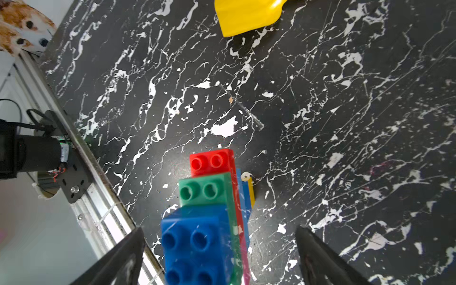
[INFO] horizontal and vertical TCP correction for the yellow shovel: right: 27 millimetres; up: 136 millimetres
